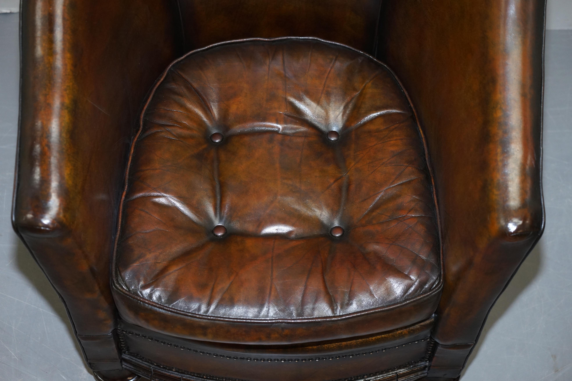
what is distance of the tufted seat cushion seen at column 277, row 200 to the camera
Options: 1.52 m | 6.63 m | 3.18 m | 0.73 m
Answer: 1.52 m
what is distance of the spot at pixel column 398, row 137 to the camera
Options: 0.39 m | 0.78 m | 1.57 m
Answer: 1.57 m
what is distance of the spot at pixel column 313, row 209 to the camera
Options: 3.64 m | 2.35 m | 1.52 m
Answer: 1.52 m
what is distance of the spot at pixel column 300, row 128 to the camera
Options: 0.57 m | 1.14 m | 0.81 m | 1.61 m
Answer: 1.61 m
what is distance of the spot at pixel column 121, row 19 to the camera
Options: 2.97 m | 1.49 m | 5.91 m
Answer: 1.49 m
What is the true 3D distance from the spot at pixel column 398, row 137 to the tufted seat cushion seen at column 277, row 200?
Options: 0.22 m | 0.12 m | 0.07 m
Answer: 0.22 m
